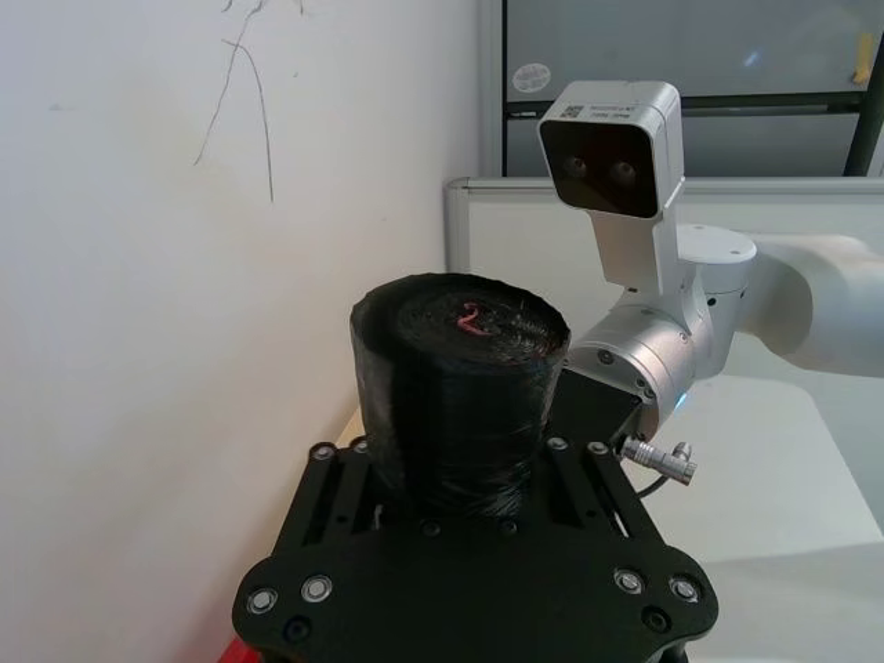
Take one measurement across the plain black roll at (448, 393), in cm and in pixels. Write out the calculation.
True size ≈ 4.3 cm
Edge pixels: (359, 392), (551, 396)
Apparent size = sqrt((551 - 359)^2 + (396 - 392)^2) = 192 px
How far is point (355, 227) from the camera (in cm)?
57.2
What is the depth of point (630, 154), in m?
0.179
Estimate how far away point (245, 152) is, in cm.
38.7
